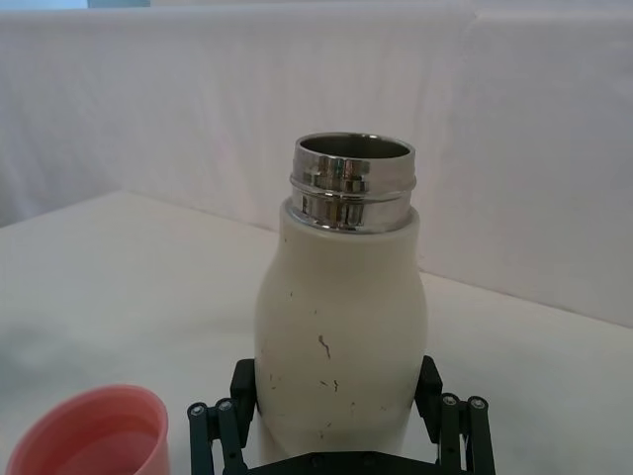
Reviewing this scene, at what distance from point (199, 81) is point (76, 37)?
0.256 metres

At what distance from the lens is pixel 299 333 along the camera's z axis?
0.422ft

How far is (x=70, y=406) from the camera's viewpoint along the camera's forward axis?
20.4cm

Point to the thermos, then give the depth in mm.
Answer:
[336,317], 124 mm

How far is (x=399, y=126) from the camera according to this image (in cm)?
42.9

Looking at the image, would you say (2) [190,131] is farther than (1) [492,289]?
Yes

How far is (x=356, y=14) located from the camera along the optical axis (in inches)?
15.97

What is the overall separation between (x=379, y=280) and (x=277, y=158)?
430mm

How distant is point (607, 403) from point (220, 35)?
1.847 ft

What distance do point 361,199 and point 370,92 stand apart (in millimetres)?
354

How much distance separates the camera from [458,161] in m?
0.415

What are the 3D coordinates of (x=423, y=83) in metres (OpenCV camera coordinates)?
(0.108, -0.165, 0.400)

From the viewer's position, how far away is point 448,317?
41.5 cm

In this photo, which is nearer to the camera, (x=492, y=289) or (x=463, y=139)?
(x=463, y=139)

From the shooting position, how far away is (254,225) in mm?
601

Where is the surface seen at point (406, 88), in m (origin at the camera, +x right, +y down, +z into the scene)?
(0.091, -0.164, 0.410)

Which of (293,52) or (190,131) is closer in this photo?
(293,52)

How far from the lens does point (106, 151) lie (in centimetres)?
70.0
